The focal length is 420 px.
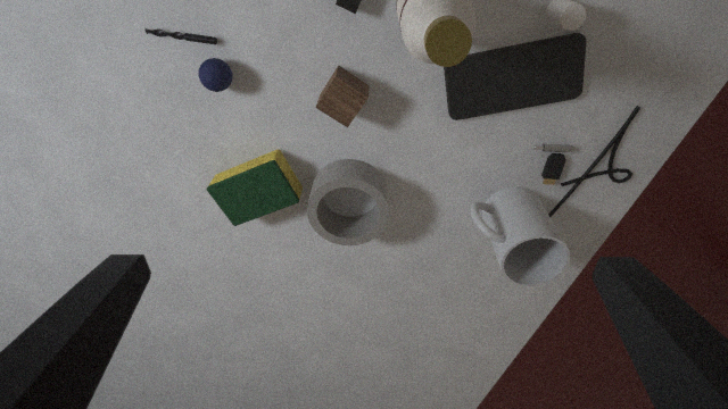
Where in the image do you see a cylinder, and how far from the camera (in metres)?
[567,14], 0.391 metres

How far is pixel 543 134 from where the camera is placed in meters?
0.501

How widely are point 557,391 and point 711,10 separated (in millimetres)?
2063

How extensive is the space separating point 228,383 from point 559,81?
29.23 inches

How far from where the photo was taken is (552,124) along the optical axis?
0.494m

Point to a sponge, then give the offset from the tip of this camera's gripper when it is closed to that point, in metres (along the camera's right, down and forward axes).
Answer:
(256, 188), offset (-0.131, -0.034, 0.410)

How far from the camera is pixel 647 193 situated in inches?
56.27

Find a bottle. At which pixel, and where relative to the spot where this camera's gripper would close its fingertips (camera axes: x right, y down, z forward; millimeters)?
[441,33], offset (49, -125, 172)

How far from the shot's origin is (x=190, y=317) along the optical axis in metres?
0.696

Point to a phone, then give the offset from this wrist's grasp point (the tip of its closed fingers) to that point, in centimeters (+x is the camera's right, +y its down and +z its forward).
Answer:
(516,76), offset (16.3, -15.2, 35.5)

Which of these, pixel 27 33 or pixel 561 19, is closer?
pixel 561 19

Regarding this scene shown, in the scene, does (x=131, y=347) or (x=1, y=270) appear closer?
(x=1, y=270)

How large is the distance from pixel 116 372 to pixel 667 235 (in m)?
1.728

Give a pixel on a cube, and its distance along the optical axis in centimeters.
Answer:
[342, 97], 44.1 centimeters

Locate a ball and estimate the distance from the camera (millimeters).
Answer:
(215, 74), 438 millimeters

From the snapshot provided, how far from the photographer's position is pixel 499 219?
0.508 m

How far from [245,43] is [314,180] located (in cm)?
17.7

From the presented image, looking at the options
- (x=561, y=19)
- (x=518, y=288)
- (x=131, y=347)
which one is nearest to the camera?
(x=561, y=19)

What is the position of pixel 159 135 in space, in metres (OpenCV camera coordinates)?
(-0.248, -0.084, 0.515)

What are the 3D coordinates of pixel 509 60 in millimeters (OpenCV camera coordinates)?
(153, -152, 447)

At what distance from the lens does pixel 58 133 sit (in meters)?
0.517

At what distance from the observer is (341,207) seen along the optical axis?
0.566m

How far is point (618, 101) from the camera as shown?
1.564 ft
